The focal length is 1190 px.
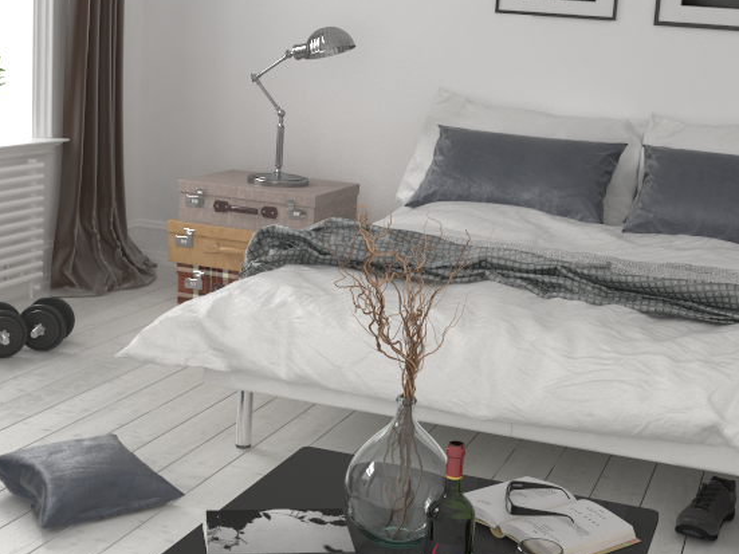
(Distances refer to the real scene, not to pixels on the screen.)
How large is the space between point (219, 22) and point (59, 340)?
79.5 inches

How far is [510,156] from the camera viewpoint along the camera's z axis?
4.81m

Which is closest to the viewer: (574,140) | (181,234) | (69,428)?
(69,428)

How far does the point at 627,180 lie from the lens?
4910 millimetres

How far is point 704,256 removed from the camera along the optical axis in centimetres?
403

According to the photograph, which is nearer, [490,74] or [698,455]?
[698,455]

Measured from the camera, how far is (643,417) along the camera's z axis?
116 inches

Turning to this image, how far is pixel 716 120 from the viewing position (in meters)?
5.04

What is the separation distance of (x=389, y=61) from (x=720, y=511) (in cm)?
300

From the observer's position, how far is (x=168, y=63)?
5930 millimetres

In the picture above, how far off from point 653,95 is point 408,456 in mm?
3367

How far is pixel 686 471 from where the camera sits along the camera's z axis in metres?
3.61

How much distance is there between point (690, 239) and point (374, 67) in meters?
1.82

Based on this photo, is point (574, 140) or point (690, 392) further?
point (574, 140)

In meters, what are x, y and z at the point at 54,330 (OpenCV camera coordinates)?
(-1.15, 0.20, 4.45)

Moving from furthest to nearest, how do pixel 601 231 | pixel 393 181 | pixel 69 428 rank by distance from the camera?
1. pixel 393 181
2. pixel 601 231
3. pixel 69 428

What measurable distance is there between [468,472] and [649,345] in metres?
0.73

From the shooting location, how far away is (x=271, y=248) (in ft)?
12.4

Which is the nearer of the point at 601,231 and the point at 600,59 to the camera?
the point at 601,231

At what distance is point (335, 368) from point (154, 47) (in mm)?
3172

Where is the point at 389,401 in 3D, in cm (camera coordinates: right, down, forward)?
(6, 34, 324)

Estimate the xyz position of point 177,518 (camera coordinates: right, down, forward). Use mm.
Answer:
(-488, 616, 3086)

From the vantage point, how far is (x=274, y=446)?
3.64 m
